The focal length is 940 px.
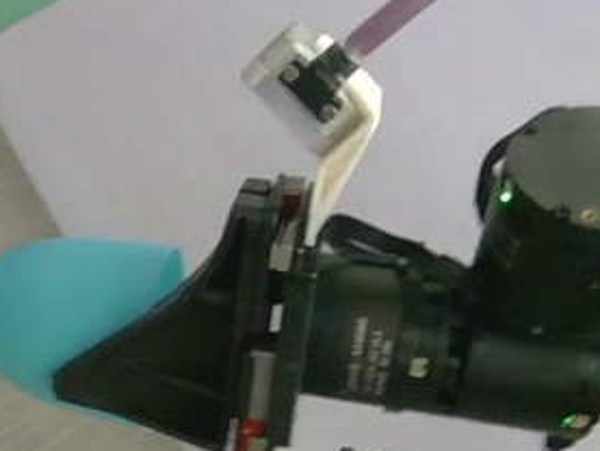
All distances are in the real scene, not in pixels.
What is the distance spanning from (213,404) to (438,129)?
499 mm

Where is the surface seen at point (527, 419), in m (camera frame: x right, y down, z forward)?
(0.079, 0.070, 0.354)

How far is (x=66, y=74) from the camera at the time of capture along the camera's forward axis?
2.993 feet

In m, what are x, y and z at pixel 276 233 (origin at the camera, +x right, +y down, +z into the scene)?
(-0.010, 0.003, 0.344)

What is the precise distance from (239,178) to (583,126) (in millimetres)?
576

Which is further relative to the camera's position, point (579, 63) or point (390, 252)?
point (579, 63)

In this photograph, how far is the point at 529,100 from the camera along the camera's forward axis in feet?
2.644

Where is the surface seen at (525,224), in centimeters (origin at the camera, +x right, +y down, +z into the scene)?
(6.6, 0.1, 30.6)

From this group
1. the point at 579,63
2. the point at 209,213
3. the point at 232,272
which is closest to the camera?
the point at 232,272

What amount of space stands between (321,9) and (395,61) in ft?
0.253

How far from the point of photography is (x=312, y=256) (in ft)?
1.097

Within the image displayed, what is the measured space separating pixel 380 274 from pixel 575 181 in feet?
0.265

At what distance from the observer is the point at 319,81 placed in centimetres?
33.2

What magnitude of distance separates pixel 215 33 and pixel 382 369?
571mm

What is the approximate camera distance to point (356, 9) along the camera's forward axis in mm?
832

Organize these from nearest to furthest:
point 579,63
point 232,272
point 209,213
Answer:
point 232,272, point 579,63, point 209,213

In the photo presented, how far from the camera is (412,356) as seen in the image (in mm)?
350

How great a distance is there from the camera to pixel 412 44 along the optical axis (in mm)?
824

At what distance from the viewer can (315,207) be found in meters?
0.345

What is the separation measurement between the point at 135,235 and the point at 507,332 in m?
0.616

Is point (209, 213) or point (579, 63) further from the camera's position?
point (209, 213)

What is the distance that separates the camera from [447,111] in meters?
0.824
